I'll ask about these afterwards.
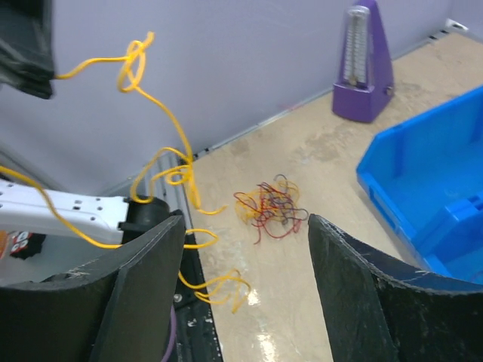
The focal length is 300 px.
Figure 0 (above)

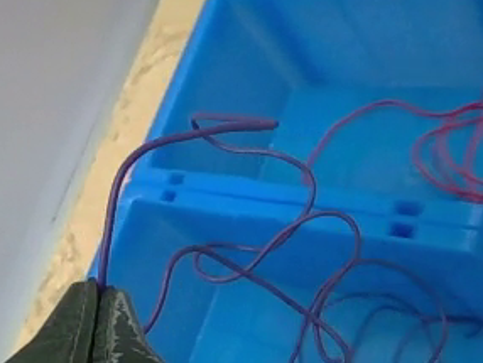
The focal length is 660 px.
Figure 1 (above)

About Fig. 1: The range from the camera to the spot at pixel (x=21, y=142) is 576 mm.
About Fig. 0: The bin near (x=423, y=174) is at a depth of 481 mm.
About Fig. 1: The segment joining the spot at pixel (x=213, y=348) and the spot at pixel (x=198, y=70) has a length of 184 mm.
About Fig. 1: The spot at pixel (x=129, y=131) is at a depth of 594 mm.
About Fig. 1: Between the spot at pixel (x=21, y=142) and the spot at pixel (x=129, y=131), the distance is 99 mm.
